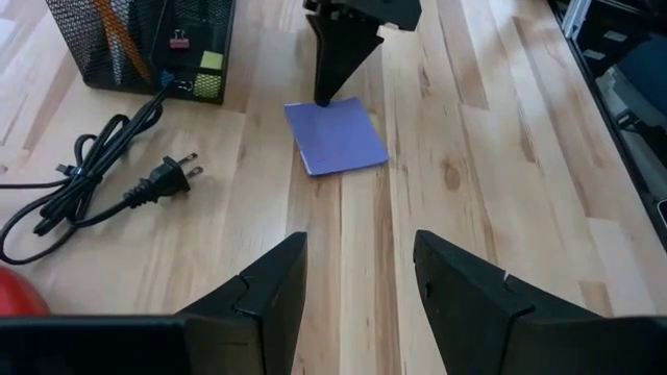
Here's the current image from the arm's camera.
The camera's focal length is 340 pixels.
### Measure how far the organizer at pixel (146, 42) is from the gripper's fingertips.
approximately 24.1 centimeters

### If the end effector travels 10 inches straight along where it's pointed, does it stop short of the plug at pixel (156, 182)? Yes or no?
no

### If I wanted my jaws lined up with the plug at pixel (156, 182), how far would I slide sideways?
left: 13.0 centimeters

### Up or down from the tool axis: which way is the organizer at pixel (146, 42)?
up

